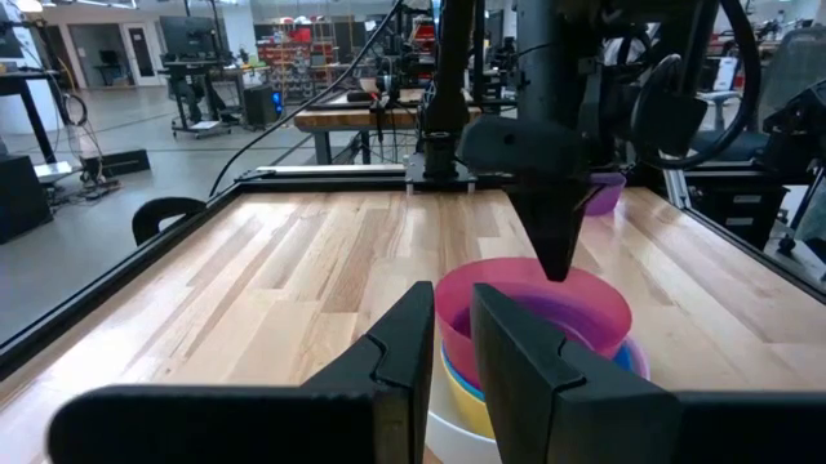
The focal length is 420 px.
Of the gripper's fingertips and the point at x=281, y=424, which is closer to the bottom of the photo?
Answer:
the point at x=281, y=424
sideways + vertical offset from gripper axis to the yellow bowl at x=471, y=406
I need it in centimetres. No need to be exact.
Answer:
2 cm to the right, 11 cm down
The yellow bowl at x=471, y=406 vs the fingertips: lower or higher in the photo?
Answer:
lower
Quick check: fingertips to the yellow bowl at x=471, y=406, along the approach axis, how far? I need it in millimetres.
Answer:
roughly 88 mm
